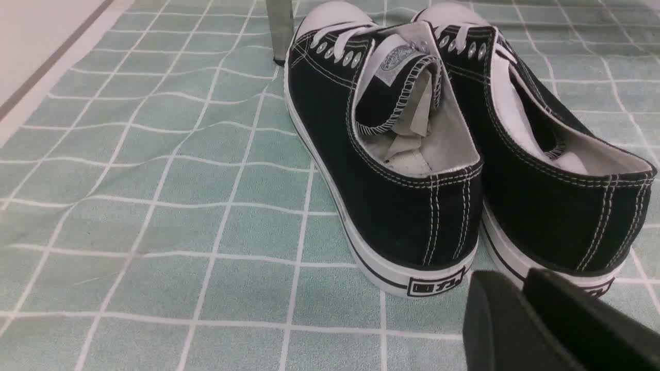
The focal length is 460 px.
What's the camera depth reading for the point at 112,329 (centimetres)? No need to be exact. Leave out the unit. 23
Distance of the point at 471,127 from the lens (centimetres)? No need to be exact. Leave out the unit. 26
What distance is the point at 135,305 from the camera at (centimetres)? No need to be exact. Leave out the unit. 24
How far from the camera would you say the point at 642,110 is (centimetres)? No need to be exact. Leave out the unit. 35
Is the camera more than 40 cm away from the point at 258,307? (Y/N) N
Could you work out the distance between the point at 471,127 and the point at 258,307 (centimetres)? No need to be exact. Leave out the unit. 15
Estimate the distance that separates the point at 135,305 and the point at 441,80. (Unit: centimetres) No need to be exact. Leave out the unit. 20
